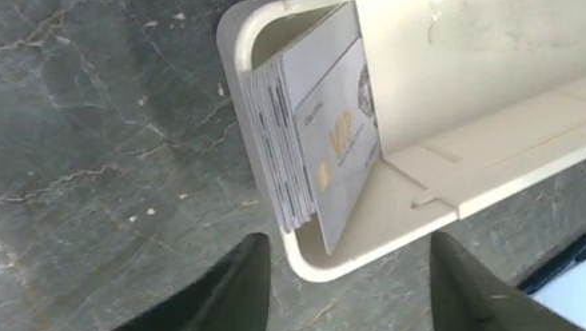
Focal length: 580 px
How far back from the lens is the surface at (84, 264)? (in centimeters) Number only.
23.5
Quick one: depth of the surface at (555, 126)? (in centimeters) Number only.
25.9
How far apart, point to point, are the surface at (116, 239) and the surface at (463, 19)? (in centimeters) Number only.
18.0
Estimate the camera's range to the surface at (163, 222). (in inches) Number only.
9.5
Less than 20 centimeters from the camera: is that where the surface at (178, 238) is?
No
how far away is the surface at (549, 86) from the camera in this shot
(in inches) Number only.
11.6
